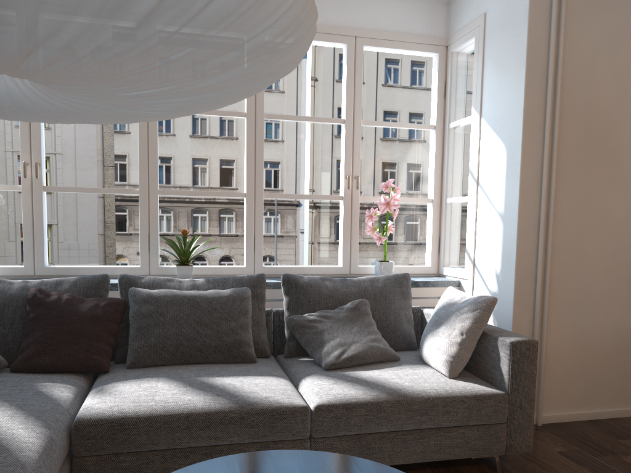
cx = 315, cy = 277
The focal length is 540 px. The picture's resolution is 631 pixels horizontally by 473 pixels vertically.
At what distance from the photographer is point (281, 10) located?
1011 millimetres

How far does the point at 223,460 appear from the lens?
161cm

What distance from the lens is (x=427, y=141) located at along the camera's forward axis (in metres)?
51.7

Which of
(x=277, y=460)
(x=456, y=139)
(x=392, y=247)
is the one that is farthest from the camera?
(x=392, y=247)

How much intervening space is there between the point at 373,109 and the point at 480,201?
169ft

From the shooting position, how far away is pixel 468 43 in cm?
1575

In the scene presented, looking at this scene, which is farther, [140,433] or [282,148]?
[282,148]

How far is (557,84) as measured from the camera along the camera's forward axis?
308 cm

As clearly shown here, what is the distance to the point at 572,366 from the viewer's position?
10.9 ft

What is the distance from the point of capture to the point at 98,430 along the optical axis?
212 centimetres

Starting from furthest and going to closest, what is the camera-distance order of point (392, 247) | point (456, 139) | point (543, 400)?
point (392, 247)
point (456, 139)
point (543, 400)

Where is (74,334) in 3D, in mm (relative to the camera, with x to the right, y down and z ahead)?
(-1187, 283, 2689)

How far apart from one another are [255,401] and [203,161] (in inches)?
2242

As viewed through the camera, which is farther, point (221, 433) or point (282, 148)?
point (282, 148)

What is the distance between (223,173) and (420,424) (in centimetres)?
5643

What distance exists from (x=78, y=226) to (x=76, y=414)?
58276 mm

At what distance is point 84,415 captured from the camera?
2.15m

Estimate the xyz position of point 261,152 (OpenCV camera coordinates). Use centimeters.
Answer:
(-36, -84, 368)

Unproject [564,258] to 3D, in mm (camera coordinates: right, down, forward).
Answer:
(1474, -110, 3231)

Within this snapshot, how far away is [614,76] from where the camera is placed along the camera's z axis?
3.20 meters

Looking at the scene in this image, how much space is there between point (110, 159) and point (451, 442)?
5841 cm

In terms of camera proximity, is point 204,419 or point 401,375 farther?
point 401,375

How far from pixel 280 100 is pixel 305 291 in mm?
55601
